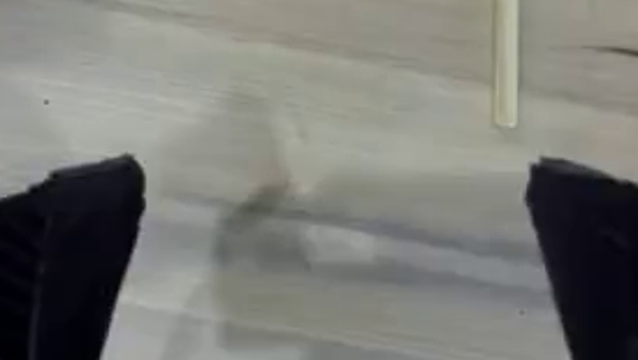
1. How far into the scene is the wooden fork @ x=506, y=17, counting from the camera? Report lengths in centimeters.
44 centimeters or so.
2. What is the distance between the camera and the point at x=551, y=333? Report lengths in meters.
Estimated at 0.45 meters.
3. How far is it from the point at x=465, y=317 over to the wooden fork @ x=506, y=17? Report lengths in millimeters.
Approximately 158 millimeters.
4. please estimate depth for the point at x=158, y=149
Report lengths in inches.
Maybe 17 inches.
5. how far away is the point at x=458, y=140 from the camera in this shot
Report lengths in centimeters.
Somewhere near 44 centimeters.
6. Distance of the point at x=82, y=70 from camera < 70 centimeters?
Yes
